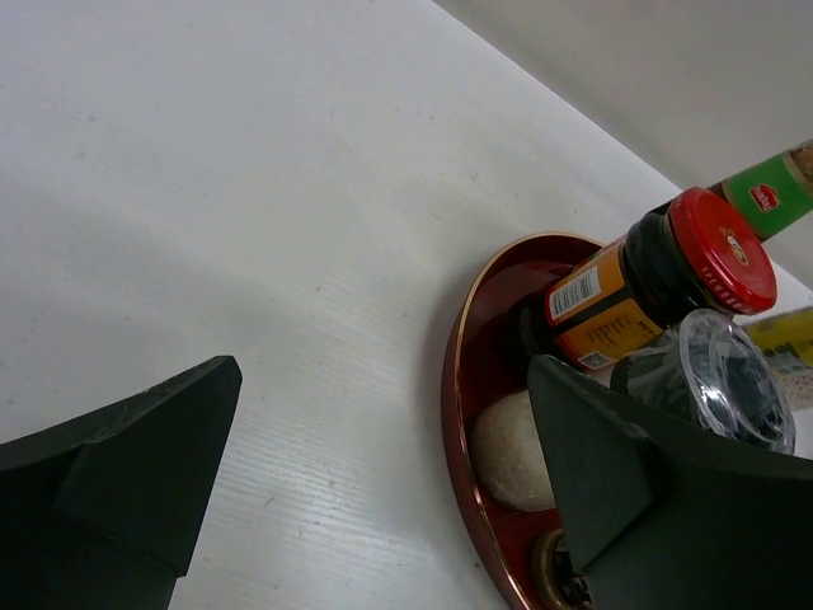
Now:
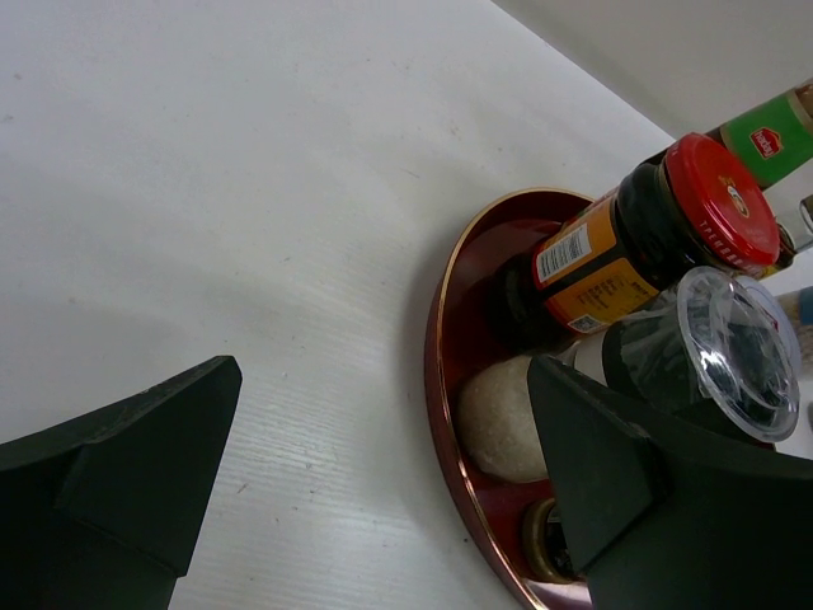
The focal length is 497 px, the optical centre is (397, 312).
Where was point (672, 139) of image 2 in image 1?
[677, 190]
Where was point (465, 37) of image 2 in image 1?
[485, 91]
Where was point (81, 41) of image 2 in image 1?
[146, 90]
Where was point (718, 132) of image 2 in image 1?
[720, 187]
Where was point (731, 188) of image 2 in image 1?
[730, 238]
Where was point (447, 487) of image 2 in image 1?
[460, 512]
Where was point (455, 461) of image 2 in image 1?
[469, 487]
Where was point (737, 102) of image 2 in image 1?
[743, 157]
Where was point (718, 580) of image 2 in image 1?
on the gripper
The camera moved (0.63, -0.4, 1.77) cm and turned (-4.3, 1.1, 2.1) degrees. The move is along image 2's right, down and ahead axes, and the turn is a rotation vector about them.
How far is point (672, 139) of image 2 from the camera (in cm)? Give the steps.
In image 1: (677, 190)
Lens distortion: small
With the camera's turn undone = (677, 190) rotated by (4.3, -1.1, -2.1) degrees = (665, 141)
Shift in x = 665 - 672 = -7 px, too small to triangulate
Estimated depth ~ 57.3 cm
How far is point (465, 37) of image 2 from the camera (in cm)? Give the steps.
In image 1: (485, 91)
Lens distortion: small
With the camera's turn undone = (485, 91) rotated by (4.3, -1.1, -2.1) degrees = (469, 42)
Shift in y = 42 - 37 = 5 px, too small to triangulate
Estimated depth ~ 42.1 cm
